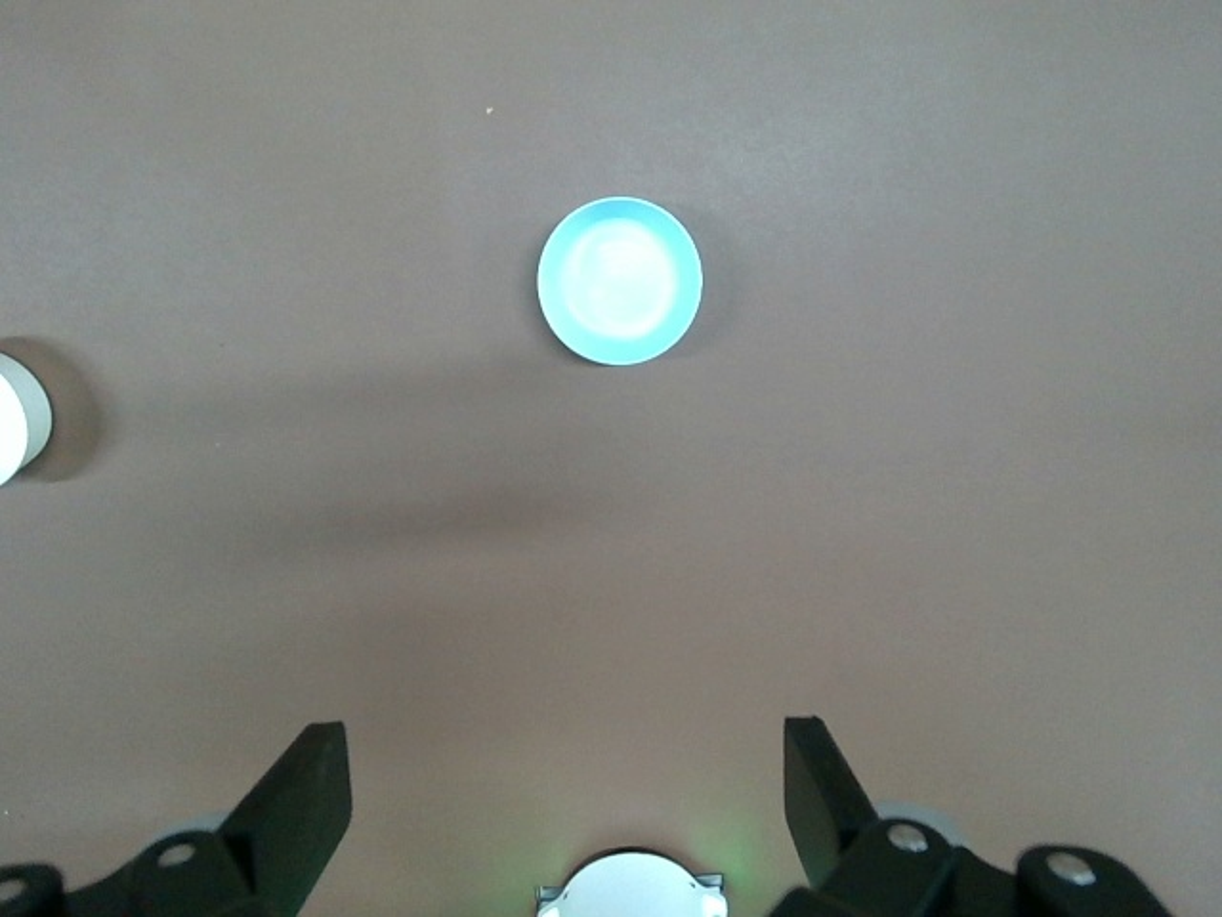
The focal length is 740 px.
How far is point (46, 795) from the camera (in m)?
0.695
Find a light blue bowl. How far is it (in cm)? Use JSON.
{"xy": [621, 277], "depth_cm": 57.7}
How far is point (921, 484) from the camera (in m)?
0.626
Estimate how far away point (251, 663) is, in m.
0.662
